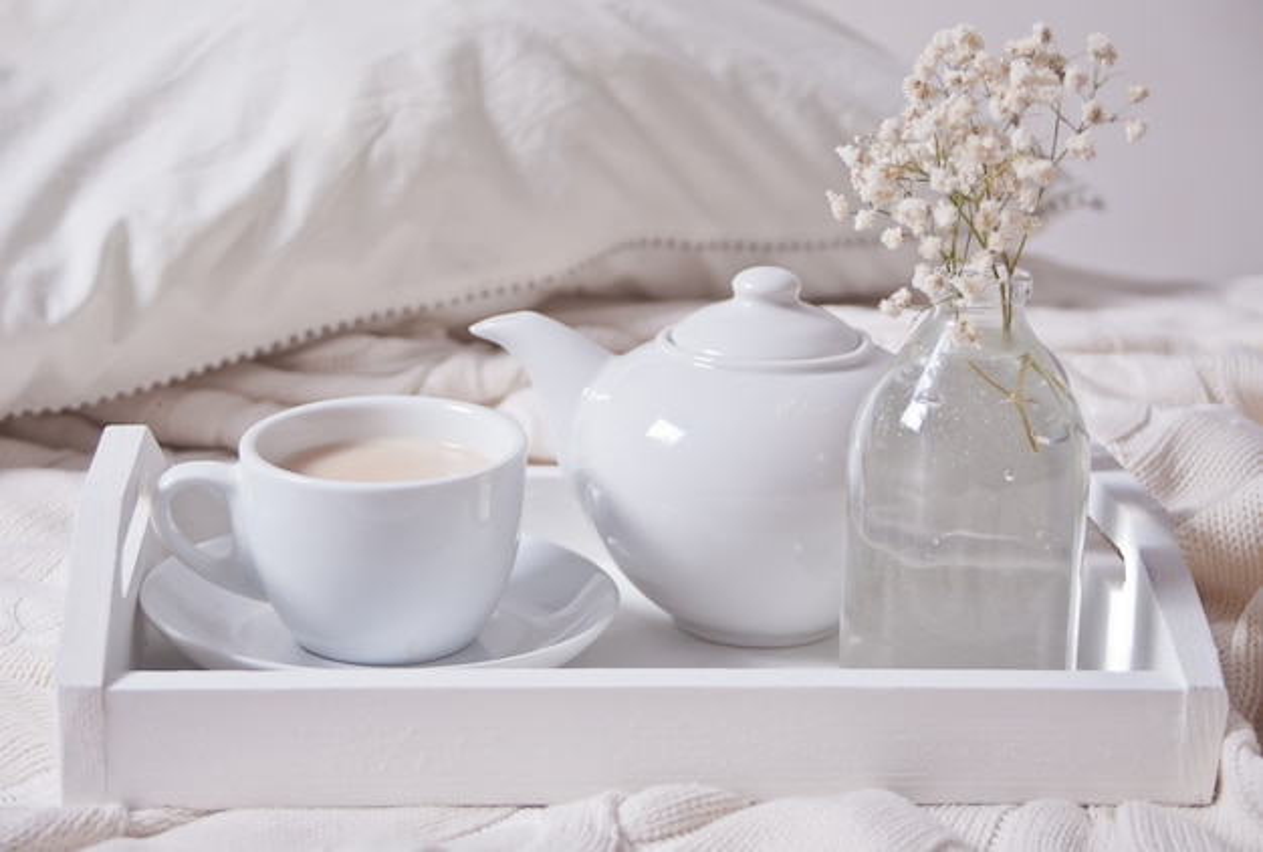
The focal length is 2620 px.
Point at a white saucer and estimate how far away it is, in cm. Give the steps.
Position in the image: (509, 639)
Edges: (154, 622), (614, 610)
Apparent span = sqrt((614 - 154)**2 + (622 - 610)**2) = 460 px
Real span ~ 16.2 cm
Distance = focal length * real span / apparent span = 2620 * 16.2 / 460 = 92.3 cm
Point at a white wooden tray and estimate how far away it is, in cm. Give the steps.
Position in the image: (640, 693)
Edges: (59, 685), (1221, 701)
Apparent span = sqrt((1221 - 59)**2 + (701 - 685)**2) = 1162 px
Real span ~ 36.7 cm
Distance = focal length * real span / apparent span = 2620 * 36.7 / 1162 = 82.7 cm
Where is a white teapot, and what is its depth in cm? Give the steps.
Position in the image: (713, 453)
Edges: (531, 311), (826, 634)
Apparent span = sqrt((826 - 531)**2 + (634 - 311)**2) = 437 px
Real span ~ 15.3 cm
Distance = focal length * real span / apparent span = 2620 * 15.3 / 437 = 91.7 cm
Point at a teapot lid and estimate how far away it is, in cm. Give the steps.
Position in the image: (765, 322)
Edges: (670, 330), (860, 336)
Apparent span = sqrt((860 - 670)**2 + (336 - 330)**2) = 190 px
Real span ~ 6.7 cm
Distance = focal length * real span / apparent span = 2620 * 6.7 / 190 = 92.4 cm
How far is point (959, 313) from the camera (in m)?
0.85
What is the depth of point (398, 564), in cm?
86.3
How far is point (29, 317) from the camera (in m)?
1.19
